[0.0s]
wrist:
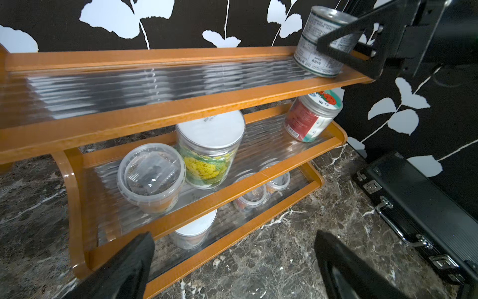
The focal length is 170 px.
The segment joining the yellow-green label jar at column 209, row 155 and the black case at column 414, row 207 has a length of 586 mm.
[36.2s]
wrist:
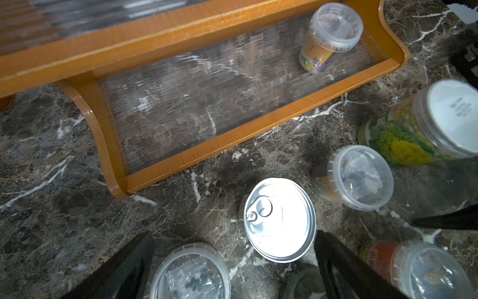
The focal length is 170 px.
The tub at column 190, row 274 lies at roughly 150 mm from the camera.
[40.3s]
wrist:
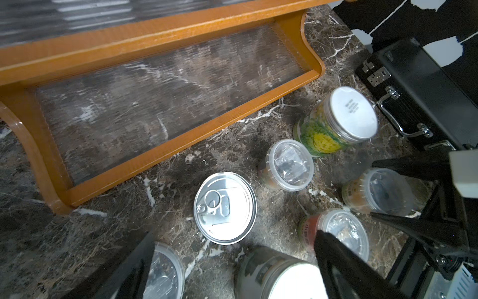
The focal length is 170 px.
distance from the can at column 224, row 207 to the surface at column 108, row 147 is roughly 186 mm
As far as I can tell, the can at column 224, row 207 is 197 mm from the camera.
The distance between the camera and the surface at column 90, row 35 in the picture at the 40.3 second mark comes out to 116 mm.
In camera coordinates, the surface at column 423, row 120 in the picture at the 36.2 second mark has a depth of 184 mm.
